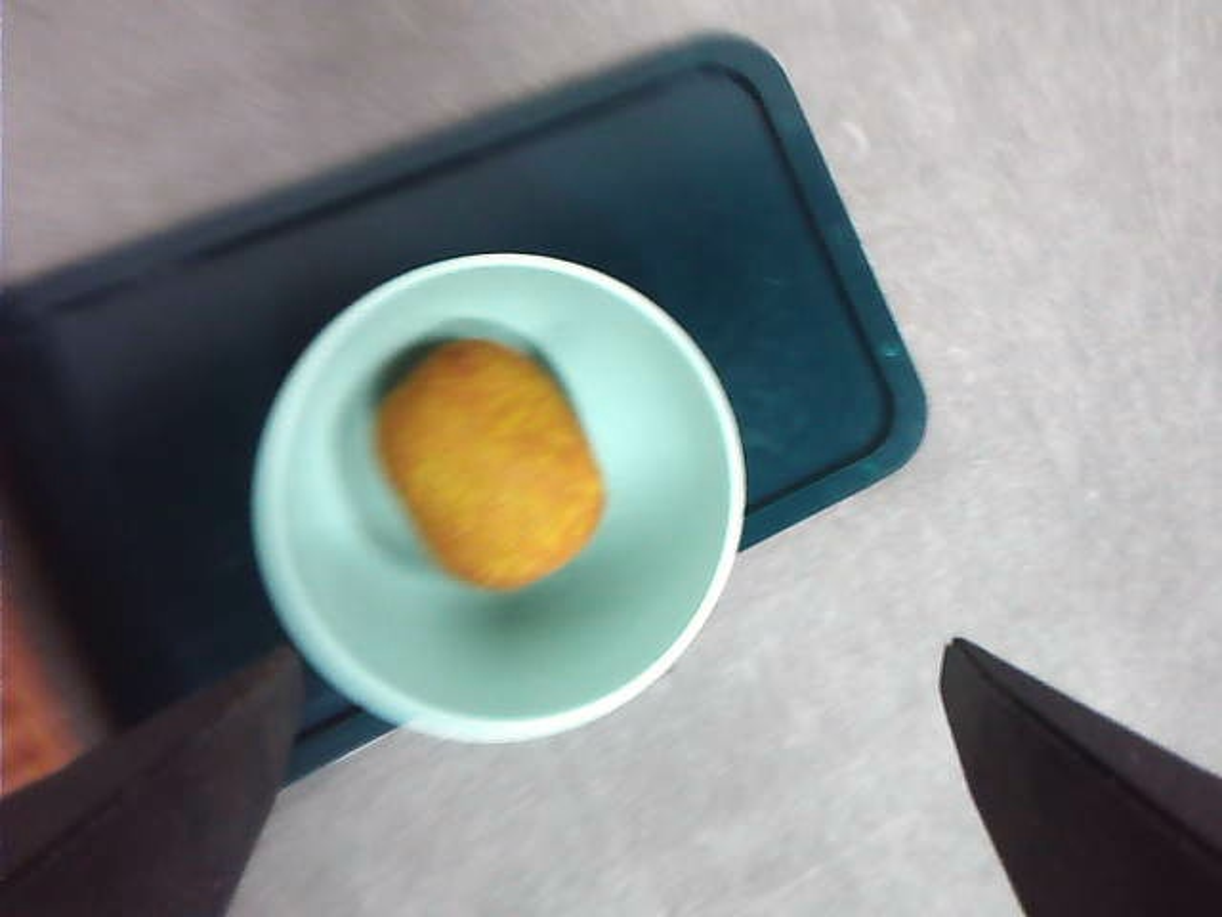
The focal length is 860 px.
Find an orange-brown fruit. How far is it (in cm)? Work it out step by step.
Position in the image: (491, 490)
Opposite edges: (430, 352), (549, 572)
Size in the image = sqrt((549 - 430)^2 + (572 - 352)^2) = 250 px
Actual size: about 6.8 cm
Distance from the camera = focal length * actual size / size in the image = 860 * 6.8 / 250 = 23.4 cm
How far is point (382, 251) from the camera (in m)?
0.275
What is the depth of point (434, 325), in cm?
23.8
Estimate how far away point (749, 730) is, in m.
0.290
